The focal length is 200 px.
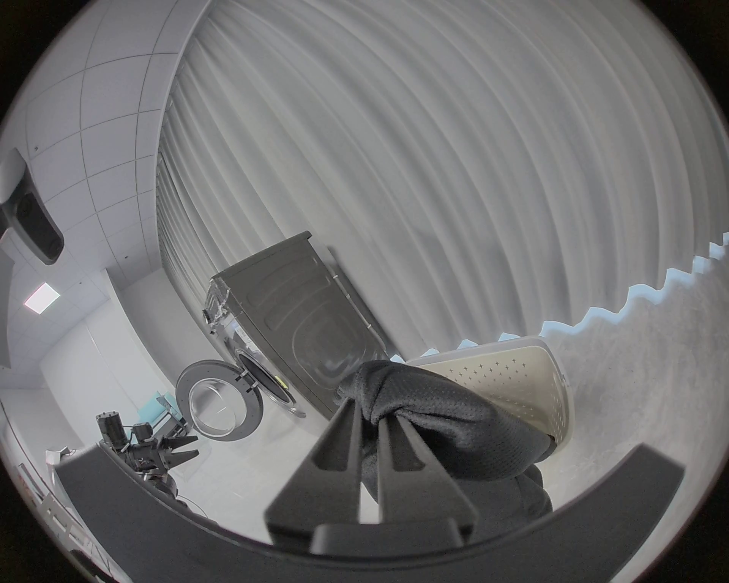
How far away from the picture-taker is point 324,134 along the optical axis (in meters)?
0.64

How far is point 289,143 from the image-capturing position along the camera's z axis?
73.9 centimetres

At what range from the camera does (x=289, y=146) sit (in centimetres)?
74.3

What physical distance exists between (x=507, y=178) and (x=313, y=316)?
0.76 meters

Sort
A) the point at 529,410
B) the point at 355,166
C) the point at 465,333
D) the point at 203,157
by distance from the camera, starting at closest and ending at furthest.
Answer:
1. the point at 529,410
2. the point at 355,166
3. the point at 465,333
4. the point at 203,157

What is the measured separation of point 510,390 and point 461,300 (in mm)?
425

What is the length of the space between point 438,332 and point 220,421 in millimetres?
1171

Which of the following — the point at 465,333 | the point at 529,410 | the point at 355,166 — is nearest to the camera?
the point at 529,410

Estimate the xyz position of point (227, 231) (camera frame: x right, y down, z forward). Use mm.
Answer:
(-975, -422, 1188)

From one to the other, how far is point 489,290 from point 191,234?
7.844 feet

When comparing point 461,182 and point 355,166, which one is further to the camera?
point 355,166

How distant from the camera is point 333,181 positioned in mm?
747

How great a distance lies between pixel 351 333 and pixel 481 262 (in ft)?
1.80

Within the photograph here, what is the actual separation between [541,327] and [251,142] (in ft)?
5.30

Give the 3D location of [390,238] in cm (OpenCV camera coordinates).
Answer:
(9.8, -20.7, 75.6)

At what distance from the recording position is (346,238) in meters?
0.86

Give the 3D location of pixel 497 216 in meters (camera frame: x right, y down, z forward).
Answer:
(0.407, -0.232, 0.517)

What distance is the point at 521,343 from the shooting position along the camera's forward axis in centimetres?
34.6

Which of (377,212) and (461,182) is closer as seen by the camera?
(461,182)

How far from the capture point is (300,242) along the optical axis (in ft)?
2.26

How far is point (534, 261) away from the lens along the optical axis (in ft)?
1.76

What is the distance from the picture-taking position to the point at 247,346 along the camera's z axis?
51.9 centimetres

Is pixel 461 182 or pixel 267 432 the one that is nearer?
pixel 461 182
